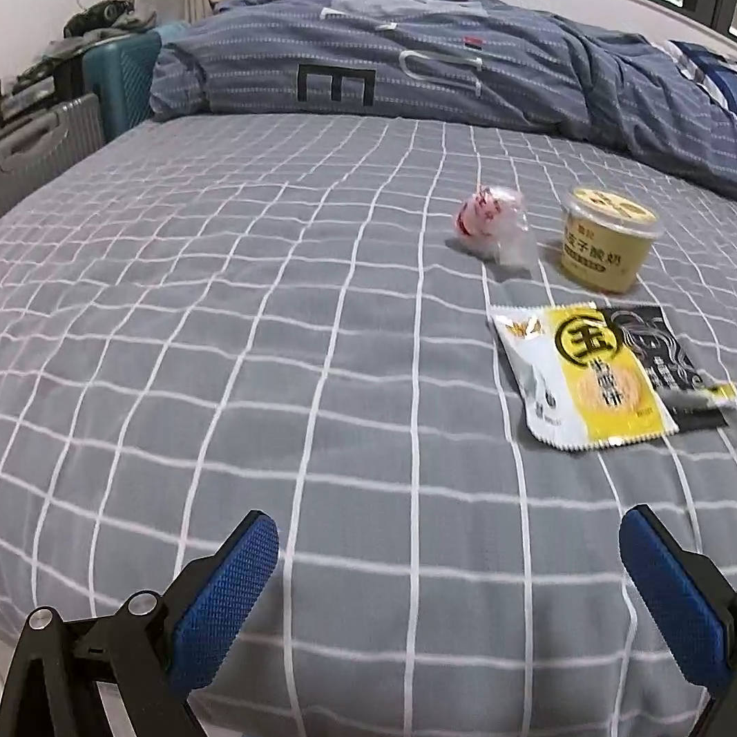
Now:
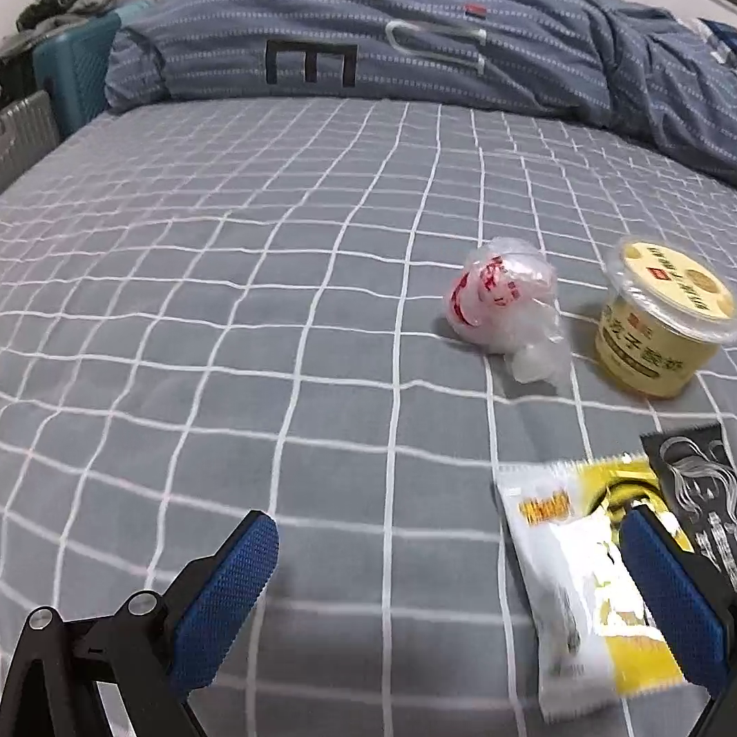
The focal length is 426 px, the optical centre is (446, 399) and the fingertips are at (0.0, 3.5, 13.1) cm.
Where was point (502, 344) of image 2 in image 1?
[492, 249]
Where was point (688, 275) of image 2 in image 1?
[621, 205]
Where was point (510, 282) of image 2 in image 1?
[495, 200]
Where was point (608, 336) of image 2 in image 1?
[567, 249]
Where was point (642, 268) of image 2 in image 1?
[585, 198]
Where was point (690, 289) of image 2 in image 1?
[620, 210]
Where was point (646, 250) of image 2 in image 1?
[590, 193]
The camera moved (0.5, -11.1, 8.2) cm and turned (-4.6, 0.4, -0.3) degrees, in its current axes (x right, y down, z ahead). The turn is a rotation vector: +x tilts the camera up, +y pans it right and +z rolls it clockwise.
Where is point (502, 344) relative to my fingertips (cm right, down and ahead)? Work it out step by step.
Same point in image 1: (492, 249)
Lens distortion: too large to triangulate
Depth ≈ 21.2 cm
Right of the camera = (x - centre x) · depth / focal length = (502 - 446) · 21.2 / 426 = 2.8 cm
Down from the camera = (y - centre y) · depth / focal length = (344 - 399) · 21.2 / 426 = -2.7 cm
Offset = (right, down, depth) - fingertips = (2.8, -2.7, 21.2) - (0.0, 3.5, 13.1) = (2.8, -6.2, 8.1) cm
Would closing now pinch that exact spot? no
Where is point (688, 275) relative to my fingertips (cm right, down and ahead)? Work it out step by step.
Same point in image 1: (621, 205)
Lens distortion: too large to triangulate
Depth ≈ 20.4 cm
Right of the camera ≈ 13.6 cm
Down from the camera ≈ -7.0 cm
Offset = (right, down, depth) - fingertips = (13.6, -7.0, 20.4) - (0.0, 3.5, 13.1) = (13.6, -10.5, 7.3) cm
Would closing now pinch that exact spot? no
